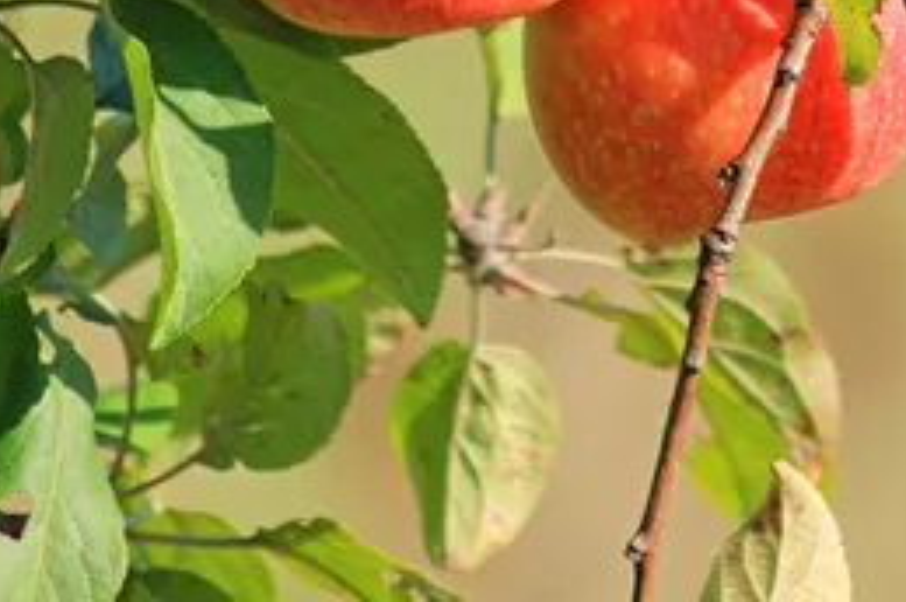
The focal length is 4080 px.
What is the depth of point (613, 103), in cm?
73.5
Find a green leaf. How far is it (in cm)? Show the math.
Pixel: (197, 155)
Endpoints: (169, 1), (215, 306)
Size in pixels = sqrt((215 - 169)^2 + (306 - 1)^2) = 308 px
Real size: about 4.8 cm
Depth = focal length * real size / size in pixels = 4080 * 4.8 / 308 = 63.6 cm
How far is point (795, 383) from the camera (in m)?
0.810
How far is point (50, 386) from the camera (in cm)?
67.2
